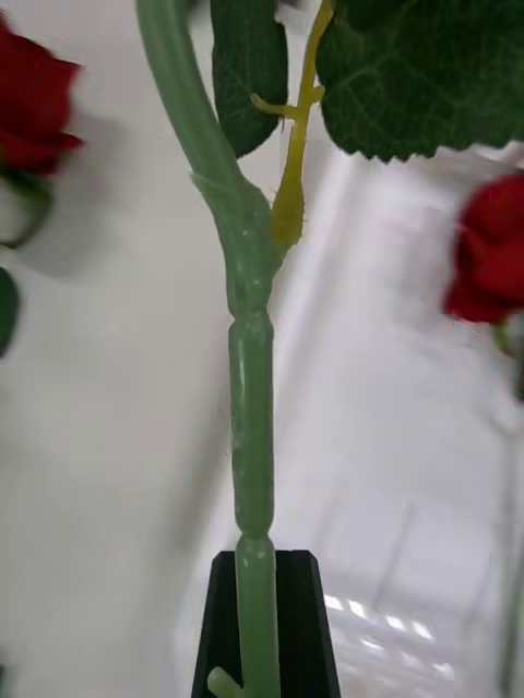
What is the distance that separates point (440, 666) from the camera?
27.1 centimetres

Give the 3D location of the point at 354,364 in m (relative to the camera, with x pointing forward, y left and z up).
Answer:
(0.268, -0.061, -0.009)

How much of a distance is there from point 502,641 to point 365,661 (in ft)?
0.290

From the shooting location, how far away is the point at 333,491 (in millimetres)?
270

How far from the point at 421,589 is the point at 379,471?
0.266 ft

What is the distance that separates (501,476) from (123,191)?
299mm

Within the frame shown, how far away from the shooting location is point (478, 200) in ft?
0.826

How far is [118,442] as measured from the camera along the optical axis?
278 millimetres

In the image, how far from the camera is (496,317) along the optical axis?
0.262 metres

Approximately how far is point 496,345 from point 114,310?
0.795 feet

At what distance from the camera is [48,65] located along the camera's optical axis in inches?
8.71

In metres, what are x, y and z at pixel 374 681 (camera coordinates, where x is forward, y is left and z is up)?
(0.262, -0.073, -0.205)

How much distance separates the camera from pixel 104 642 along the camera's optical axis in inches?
11.15

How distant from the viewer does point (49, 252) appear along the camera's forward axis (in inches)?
10.75

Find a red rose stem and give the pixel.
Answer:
(248, 437)
